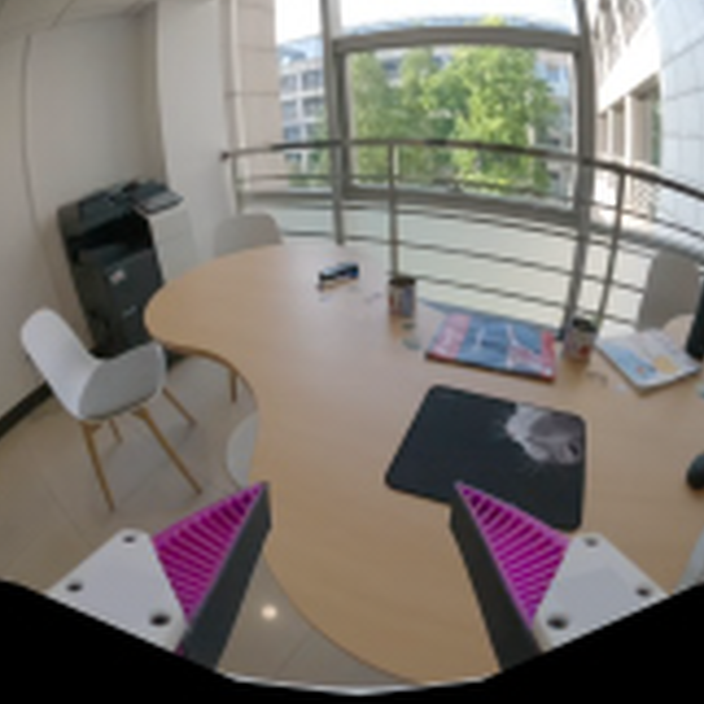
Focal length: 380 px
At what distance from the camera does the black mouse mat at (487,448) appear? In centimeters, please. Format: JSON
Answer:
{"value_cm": 56}
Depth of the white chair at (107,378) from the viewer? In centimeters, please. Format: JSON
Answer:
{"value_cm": 128}
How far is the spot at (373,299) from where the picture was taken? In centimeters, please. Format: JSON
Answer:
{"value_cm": 104}
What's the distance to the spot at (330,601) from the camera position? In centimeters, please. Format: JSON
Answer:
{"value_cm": 38}
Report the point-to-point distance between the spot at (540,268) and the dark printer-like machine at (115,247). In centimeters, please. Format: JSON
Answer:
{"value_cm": 232}
